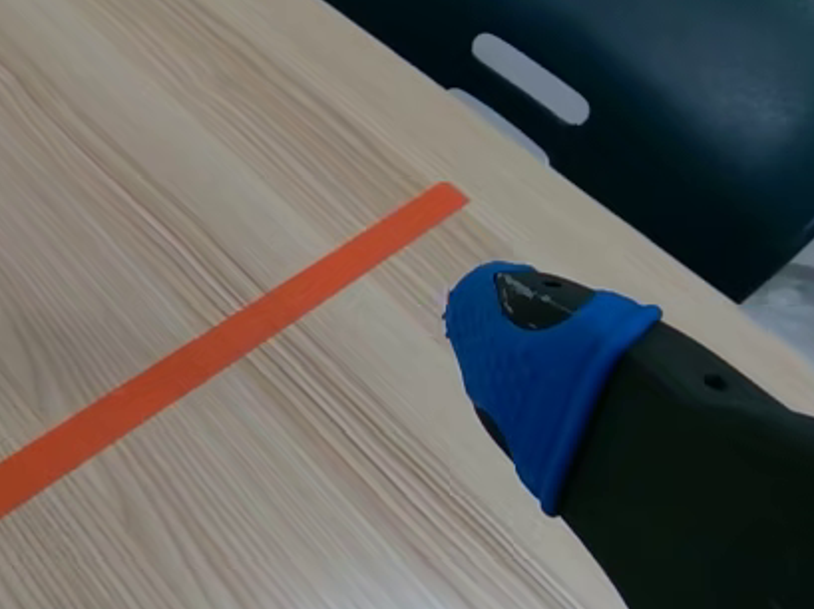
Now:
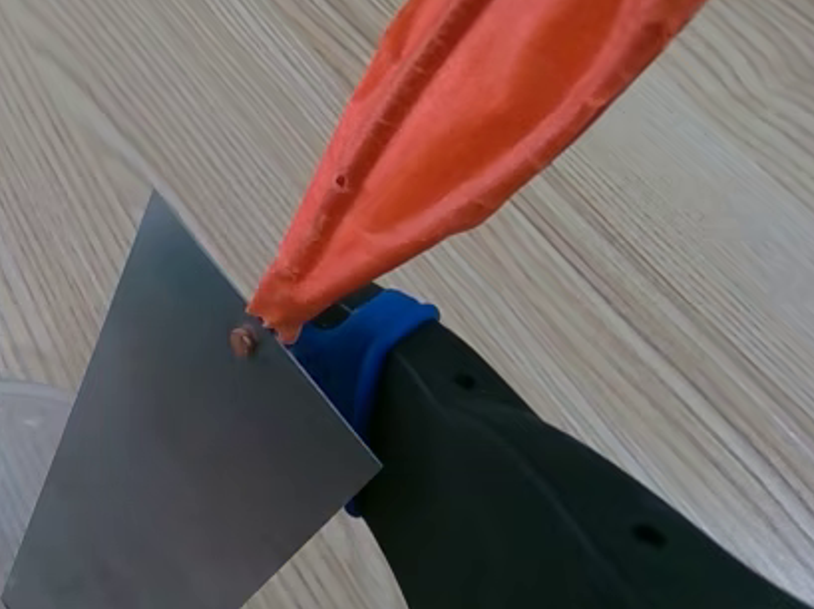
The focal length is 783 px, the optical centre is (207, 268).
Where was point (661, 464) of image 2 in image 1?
[129, 246]
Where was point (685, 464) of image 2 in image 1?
[141, 246]
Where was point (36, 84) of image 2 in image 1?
out of view
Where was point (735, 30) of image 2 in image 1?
[193, 60]
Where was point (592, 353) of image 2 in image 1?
[99, 201]
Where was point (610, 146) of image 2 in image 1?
[121, 110]
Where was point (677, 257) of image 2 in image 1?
[149, 159]
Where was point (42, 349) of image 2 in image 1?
out of view
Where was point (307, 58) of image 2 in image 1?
out of view
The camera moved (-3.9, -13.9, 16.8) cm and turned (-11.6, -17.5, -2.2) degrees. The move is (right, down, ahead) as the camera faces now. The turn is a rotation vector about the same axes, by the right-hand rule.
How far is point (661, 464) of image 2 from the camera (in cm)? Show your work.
Same point in image 1: (129, 246)
Lens distortion: small
Without the rotation = (129, 246) rotated by (11.6, 17.5, 2.2) degrees = (377, 83)
Parallax in y = 83 - 464 = -381 px
Pixels from centre = 83 - 268 = -185 px
Depth = (focal length · move down - pixels from centre · move ahead) / parallax = (783 · (-13.9) - (-185) · 16.8) / (-381) = (-10883.7 - (-3108)) / (-381) = -7775.7 / (-381) = 20.4 cm
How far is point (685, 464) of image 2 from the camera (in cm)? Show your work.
Same point in image 1: (141, 246)
Lens distortion: small
Without the rotation = (141, 246) rotated by (11.6, 17.5, 2.2) degrees = (390, 83)
Parallax in y = 83 - 464 = -381 px
Pixels from centre = 83 - 268 = -185 px
Depth = (focal length · move down - pixels from centre · move ahead) / parallax = (783 · (-13.9) - (-185) · 16.8) / (-381) = (-10883.7 - (-3108)) / (-381) = -7775.7 / (-381) = 20.4 cm
